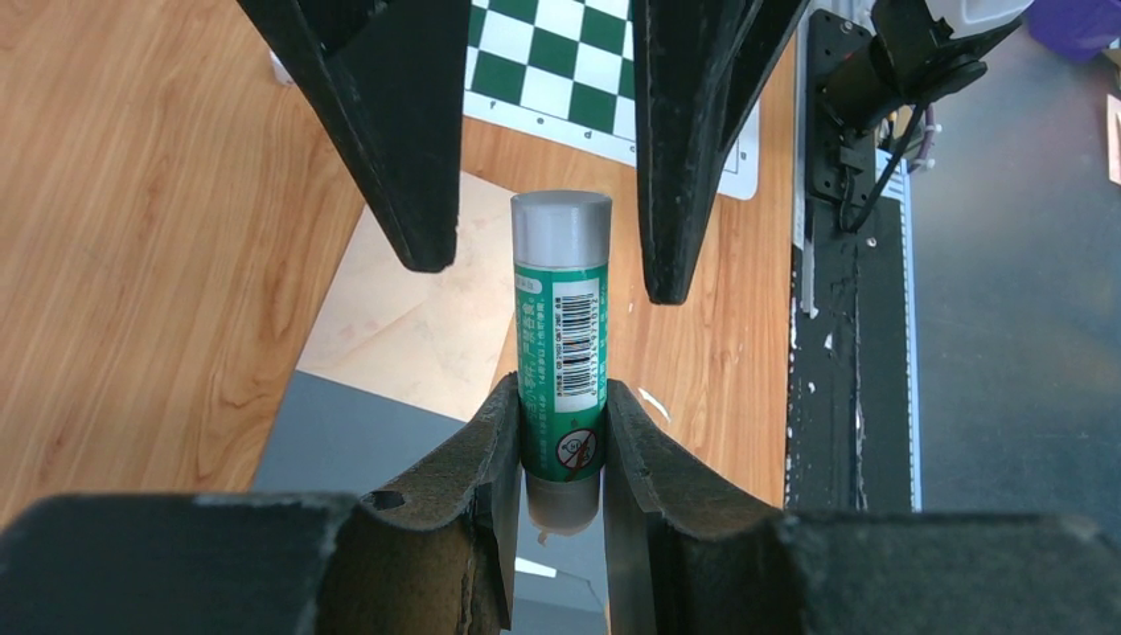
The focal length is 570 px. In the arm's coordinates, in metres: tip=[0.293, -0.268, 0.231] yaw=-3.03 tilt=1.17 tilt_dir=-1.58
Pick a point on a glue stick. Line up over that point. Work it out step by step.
Glue stick: at (562, 218)
Going straight down, the gripper lands at: (565, 390)
Offset right in the picture ~ -0.016 m
Offset up in the picture ~ 0.023 m
Picture right, in the arm's axes = (cos(yaw), sin(yaw)) = (cos(-3.03), sin(-3.03)) = (-0.994, -0.111)
Picture up, in the arm's axes = (-sin(yaw), cos(yaw)) = (0.111, -0.994)
Move = offset right * picture right + offset up * picture up = -0.016 * (-0.994, -0.111) + 0.023 * (0.111, -0.994) = (0.018, -0.021) m
New position = tip + move = (0.293, -0.268) + (0.018, -0.021) = (0.311, -0.289) m
Length of the move = sqrt(0.018**2 + (-0.021)**2) = 0.028 m
Already lined up (within 0.02 m)? 0.028 >= 0.02, so no
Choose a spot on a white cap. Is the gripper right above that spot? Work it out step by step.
White cap: at (562, 502)
Going straight down, the gripper lands at: (565, 390)
Offset right in the picture ~ -0.005 m
Offset up in the picture ~ -0.028 m
Picture right, in the arm's axes = (cos(yaw), sin(yaw)) = (cos(-3.03), sin(-3.03)) = (-0.994, -0.111)
Picture up, in the arm's axes = (-sin(yaw), cos(yaw)) = (0.111, -0.994)
Move = offset right * picture right + offset up * picture up = -0.005 * (-0.994, -0.111) + (-0.028) * (0.111, -0.994) = (0.002, 0.028) m
New position = tip + move = (0.293, -0.268) + (0.002, 0.028) = (0.295, -0.240) m
Length of the move = sqrt(0.002**2 + 0.028**2) = 0.028 m
Lined up (within 0.02 m)? 0.028 >= 0.02, so no
